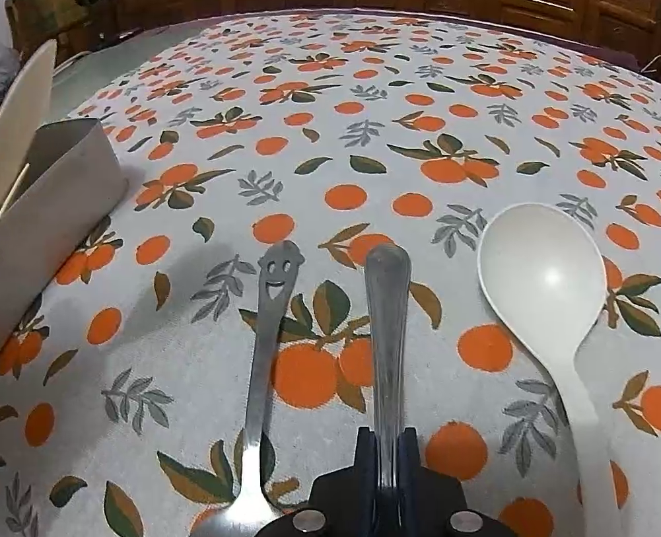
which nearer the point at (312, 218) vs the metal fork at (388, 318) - The metal fork at (388, 318).
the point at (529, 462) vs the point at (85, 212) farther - The point at (85, 212).
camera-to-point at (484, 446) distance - 0.117m.
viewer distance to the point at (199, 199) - 0.228m.
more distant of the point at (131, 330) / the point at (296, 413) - The point at (131, 330).
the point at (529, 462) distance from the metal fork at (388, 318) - 0.073m.
